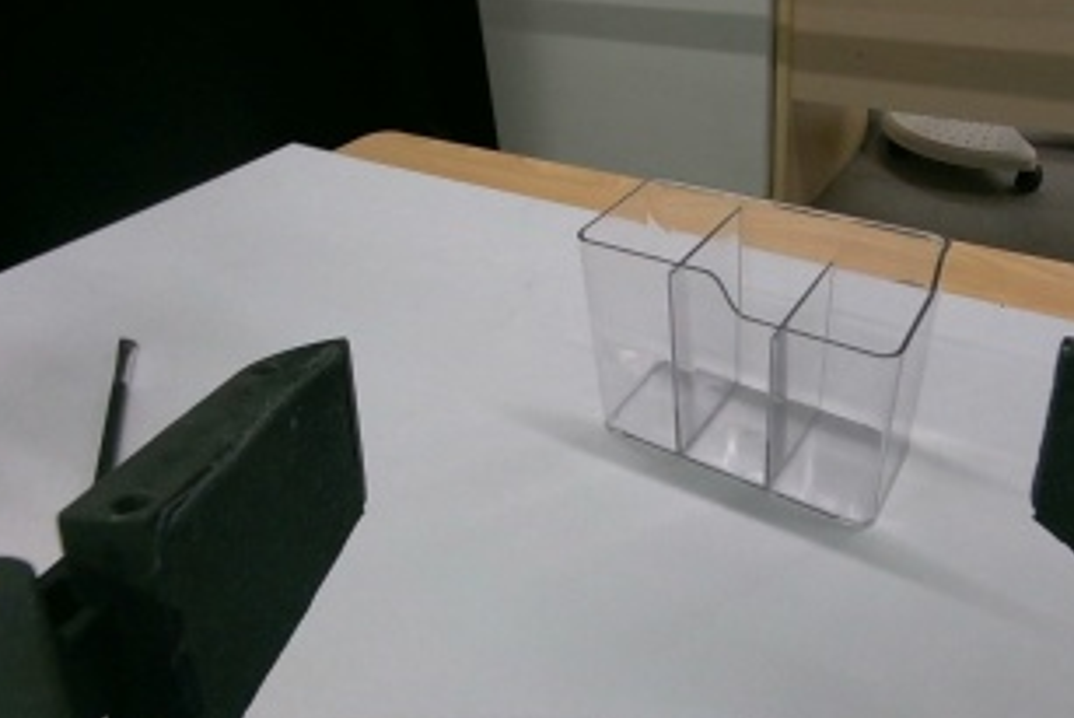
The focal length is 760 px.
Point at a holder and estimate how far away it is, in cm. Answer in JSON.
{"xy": [802, 355], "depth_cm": 26.5}
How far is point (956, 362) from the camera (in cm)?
37.1
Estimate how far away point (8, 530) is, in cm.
33.0
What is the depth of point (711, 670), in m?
0.253
